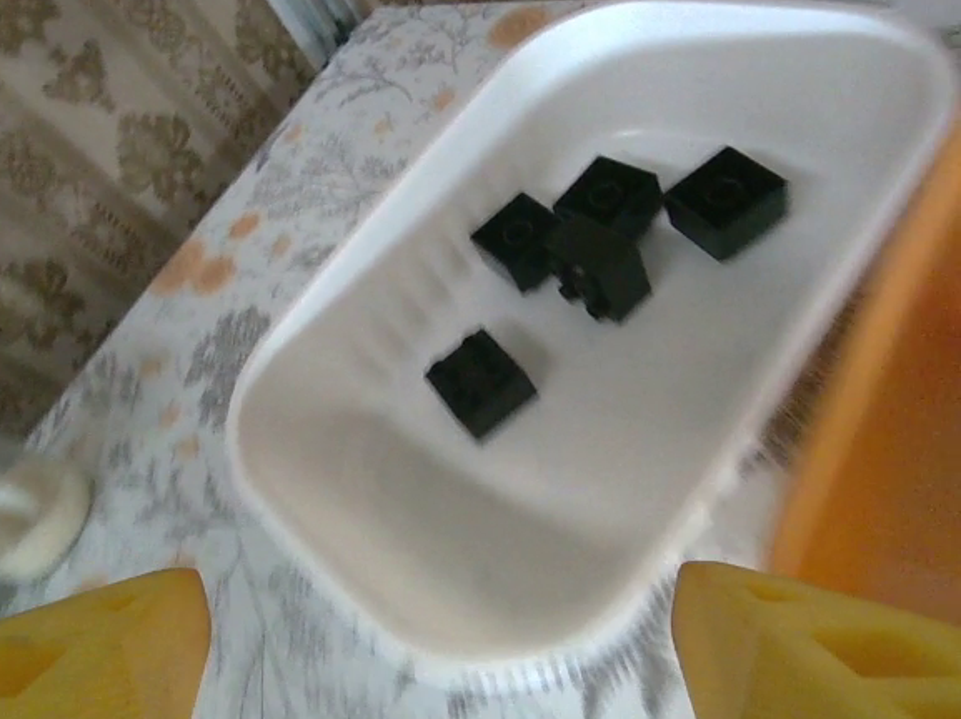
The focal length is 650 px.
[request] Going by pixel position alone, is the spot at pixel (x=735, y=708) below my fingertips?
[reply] Yes.
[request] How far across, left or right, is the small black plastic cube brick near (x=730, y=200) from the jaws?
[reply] Best guess: 110 millimeters right.
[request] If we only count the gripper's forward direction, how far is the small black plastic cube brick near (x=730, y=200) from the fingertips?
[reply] That'd be 169 millimeters.
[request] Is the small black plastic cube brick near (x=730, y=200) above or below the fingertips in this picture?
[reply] In the picture, the small black plastic cube brick near (x=730, y=200) is above the fingertips.
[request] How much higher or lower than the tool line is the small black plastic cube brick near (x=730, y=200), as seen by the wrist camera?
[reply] I'd say 21 millimeters up.
